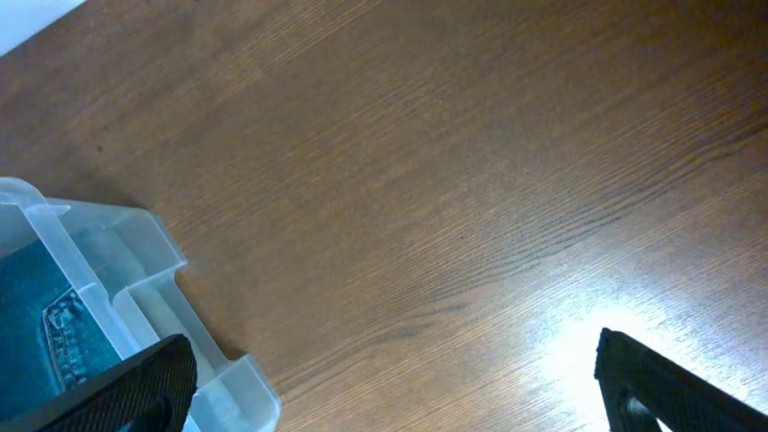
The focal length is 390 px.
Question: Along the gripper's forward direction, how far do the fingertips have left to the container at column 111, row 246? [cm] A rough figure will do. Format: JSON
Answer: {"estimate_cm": 19}

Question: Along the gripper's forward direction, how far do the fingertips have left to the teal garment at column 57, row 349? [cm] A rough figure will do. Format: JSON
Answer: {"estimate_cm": 14}

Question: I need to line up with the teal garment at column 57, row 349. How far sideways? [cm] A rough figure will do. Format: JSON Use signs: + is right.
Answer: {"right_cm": -23}

